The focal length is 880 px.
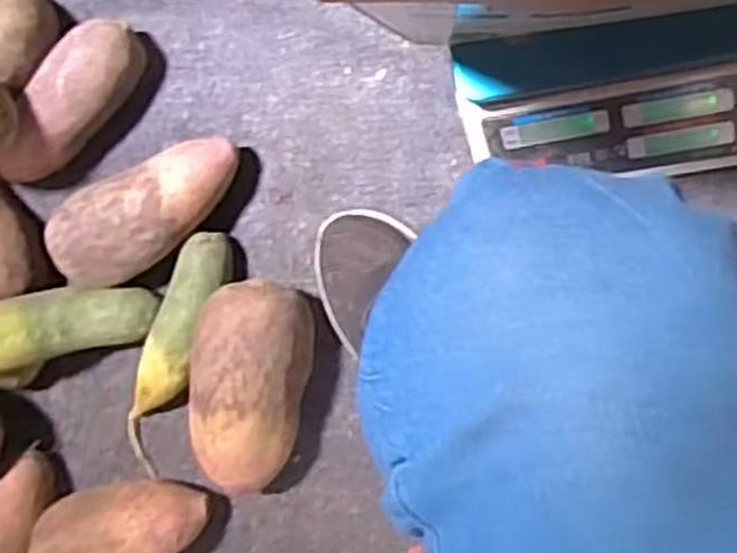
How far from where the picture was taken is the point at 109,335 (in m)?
0.744

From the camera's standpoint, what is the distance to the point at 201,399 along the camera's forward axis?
691 mm

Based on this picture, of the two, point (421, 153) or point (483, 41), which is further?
point (421, 153)

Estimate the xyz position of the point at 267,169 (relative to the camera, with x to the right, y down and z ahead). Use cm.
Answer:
(-7.9, -9.0, 73.5)

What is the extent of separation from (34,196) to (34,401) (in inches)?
6.78

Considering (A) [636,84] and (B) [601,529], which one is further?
(A) [636,84]

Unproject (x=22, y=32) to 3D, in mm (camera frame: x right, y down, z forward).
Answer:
(-265, -193, 714)

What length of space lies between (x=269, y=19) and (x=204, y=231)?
178 mm

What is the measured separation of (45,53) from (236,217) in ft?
0.644

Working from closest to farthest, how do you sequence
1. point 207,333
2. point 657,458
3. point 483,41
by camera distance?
point 657,458, point 483,41, point 207,333

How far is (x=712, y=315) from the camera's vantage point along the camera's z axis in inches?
8.33

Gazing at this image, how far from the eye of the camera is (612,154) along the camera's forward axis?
619 millimetres

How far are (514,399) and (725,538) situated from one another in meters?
0.069

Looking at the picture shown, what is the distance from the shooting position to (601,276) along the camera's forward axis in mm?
213

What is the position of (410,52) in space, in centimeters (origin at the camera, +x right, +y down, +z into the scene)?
(3.4, -17.7, 68.0)

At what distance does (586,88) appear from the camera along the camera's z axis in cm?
58.3

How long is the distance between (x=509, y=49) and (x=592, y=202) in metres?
0.366

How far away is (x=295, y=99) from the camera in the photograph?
72.2 centimetres

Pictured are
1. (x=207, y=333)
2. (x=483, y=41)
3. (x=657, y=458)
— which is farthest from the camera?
(x=207, y=333)

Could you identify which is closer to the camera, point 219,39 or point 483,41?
point 483,41

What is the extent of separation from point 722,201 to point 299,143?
0.338m

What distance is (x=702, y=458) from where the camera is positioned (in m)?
0.213

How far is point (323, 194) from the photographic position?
2.378 ft
